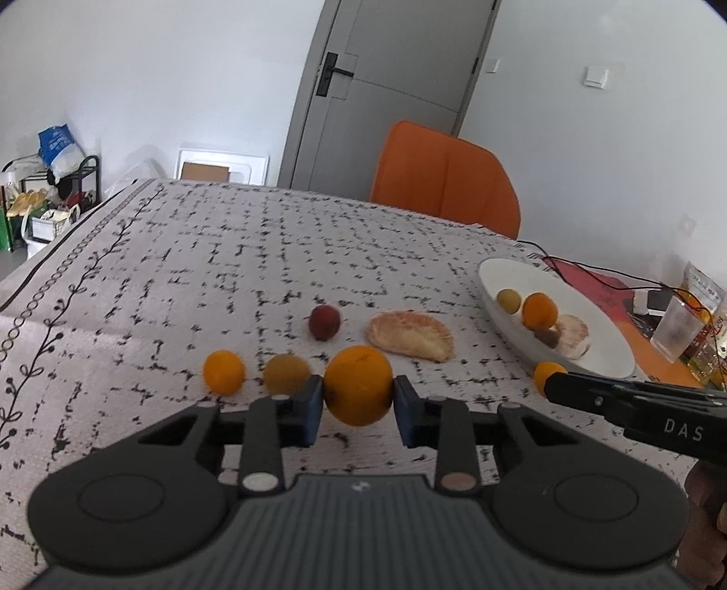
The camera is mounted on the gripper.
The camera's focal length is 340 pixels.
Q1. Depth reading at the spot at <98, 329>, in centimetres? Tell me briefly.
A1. The depth at the spot at <98, 329> is 17.5 centimeters.

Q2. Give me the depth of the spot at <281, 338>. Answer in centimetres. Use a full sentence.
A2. By my estimate, the spot at <281, 338> is 22.8 centimeters from the camera.

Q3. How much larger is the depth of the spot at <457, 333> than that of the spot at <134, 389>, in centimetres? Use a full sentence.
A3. Seen from the camera, the spot at <457, 333> lies further off than the spot at <134, 389> by about 13.7 centimeters.

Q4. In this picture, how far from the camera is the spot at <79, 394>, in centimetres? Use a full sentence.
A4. From the lens, the spot at <79, 394> is about 13.4 centimeters away.

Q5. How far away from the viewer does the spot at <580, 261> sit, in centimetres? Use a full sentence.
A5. The estimated depth of the spot at <580, 261> from the camera is 96.0 centimeters.

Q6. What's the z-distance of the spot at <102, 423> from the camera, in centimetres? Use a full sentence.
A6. By my estimate, the spot at <102, 423> is 12.8 centimeters from the camera.

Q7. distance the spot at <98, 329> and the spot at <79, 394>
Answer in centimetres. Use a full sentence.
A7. The actual distance between the spot at <98, 329> and the spot at <79, 394> is close to 5.6 centimeters.

